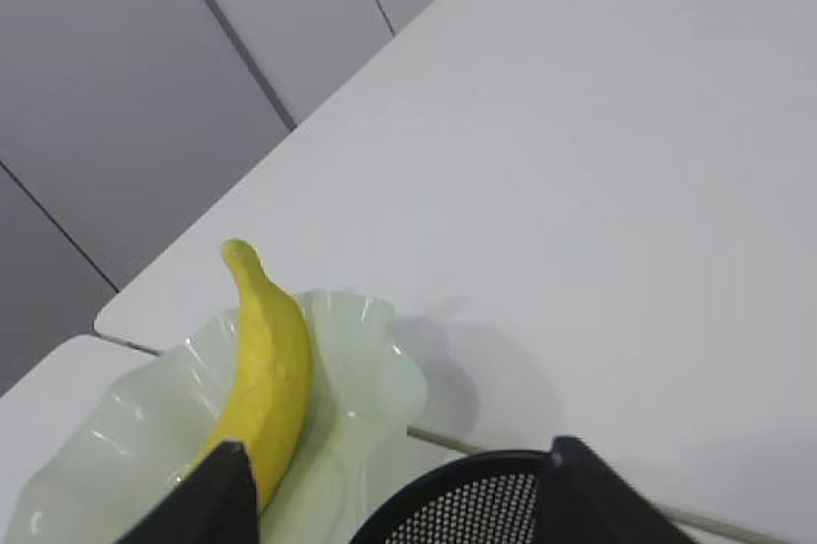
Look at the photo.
If I poke the banana at (268, 370) on its left side, will it slide toward the centre of the photo?
Answer:
yes
If the next step is backing off from the banana at (268, 370), which way, left or right in the camera image, should the gripper head?
Answer:
right
